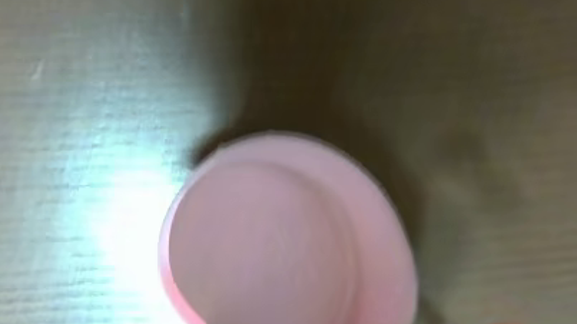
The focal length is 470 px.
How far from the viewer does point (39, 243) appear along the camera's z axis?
0.427 feet

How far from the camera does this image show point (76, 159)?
121mm

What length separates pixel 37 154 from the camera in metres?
0.12

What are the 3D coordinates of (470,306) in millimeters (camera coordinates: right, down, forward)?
(58, 46, 149)

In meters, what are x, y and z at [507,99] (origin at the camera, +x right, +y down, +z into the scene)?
(0.056, -0.016, 0.122)

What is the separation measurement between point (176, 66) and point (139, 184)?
0.03m

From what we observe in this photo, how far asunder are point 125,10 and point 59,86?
0.03 m

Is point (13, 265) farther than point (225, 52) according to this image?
Yes

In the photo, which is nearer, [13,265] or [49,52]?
[49,52]

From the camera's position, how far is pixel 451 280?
14.4 centimetres

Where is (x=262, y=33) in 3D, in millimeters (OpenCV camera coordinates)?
(-6, -30, 111)

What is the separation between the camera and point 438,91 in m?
0.12

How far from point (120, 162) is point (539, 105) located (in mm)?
110

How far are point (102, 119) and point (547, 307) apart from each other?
14.7cm

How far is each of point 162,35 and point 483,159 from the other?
90mm

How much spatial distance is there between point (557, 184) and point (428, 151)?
4.0 centimetres

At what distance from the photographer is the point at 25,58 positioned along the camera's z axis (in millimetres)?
110

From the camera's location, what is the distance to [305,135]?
12.2 centimetres

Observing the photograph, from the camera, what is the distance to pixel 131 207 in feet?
0.42

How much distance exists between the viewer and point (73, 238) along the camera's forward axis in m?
0.13
